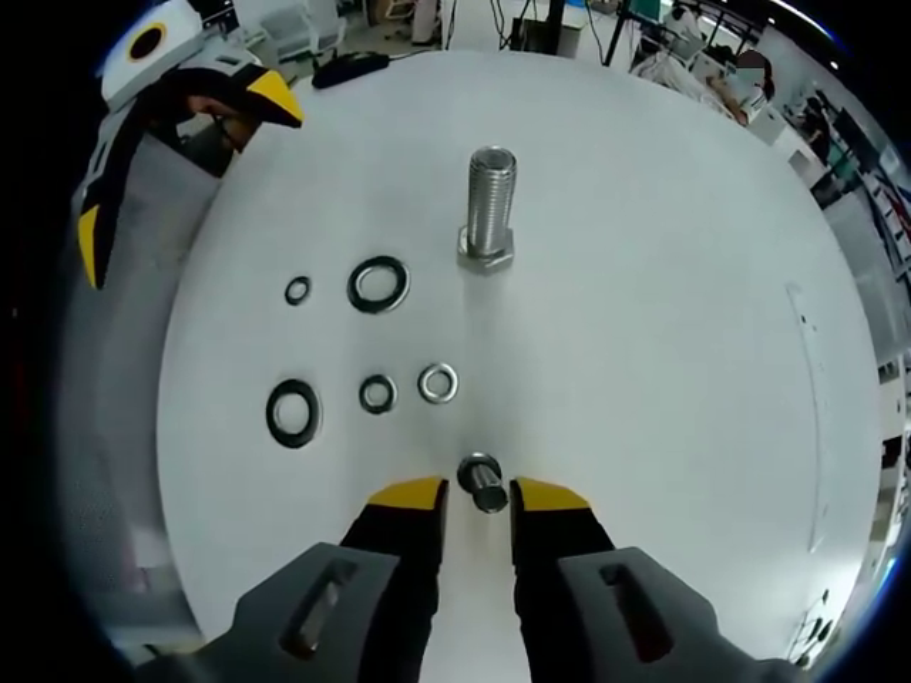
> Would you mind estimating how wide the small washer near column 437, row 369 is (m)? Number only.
0.019
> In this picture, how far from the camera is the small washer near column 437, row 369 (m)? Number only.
0.143
